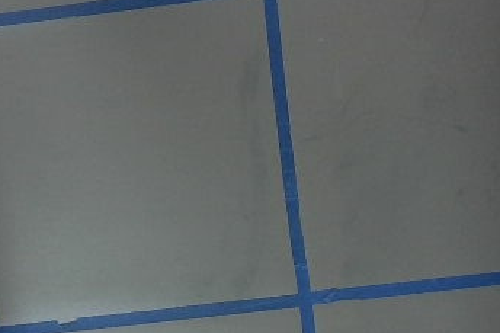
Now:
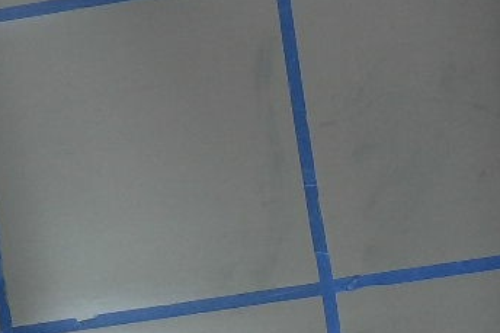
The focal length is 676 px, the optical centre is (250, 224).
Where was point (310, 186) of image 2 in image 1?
[292, 200]
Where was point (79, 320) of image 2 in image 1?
[60, 323]
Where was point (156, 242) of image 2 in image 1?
[139, 248]
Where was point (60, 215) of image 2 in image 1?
[45, 219]
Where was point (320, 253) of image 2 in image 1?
[299, 266]
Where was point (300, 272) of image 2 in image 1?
[278, 283]
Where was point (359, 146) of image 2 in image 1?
[341, 161]
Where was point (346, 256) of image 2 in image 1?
[324, 269]
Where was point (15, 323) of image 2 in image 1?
out of view
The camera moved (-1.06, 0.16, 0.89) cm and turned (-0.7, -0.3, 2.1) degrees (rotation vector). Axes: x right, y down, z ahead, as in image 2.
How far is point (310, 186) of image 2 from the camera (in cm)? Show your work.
Match in image 1: (292, 200)
Lens distortion: small
Corrected for the turn = (292, 200) rotated by (0.7, 0.3, -2.1) degrees = (295, 190)
Shift in x = 295 - 310 = -15 px
Pixels from centre = 295 - 250 = 45 px
Depth = (focal length * move right - pixels from centre * move ahead) / shift = (676 * (-1.06) - 45 * 0.89) / (-15) = (-716.56 - 40.05) / (-15) = -756.61 / (-15) = 50.4 cm
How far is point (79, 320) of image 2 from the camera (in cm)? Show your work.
Match in image 1: (60, 323)
Lens distortion: small
Corrected for the turn = (60, 323) rotated by (0.7, 0.3, -2.1) degrees = (68, 321)
Shift in x = 68 - 79 = -11 px
Pixels from centre = 68 - 250 = -182 px
Depth = (focal length * move right - pixels from centre * move ahead) / shift = (676 * (-1.06) - (-182) * 0.89) / (-11) = (-716.56 - (-161.98)) / (-11) = -554.58 / (-11) = 50.4 cm
